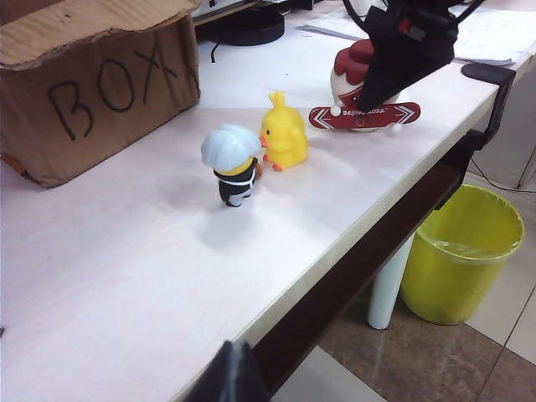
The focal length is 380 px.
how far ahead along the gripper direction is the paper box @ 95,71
Roughly 24.9 centimeters.
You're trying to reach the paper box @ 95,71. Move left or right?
Left.
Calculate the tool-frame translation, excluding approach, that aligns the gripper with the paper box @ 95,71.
Left by 13.5 centimeters, up by 2.3 centimeters.
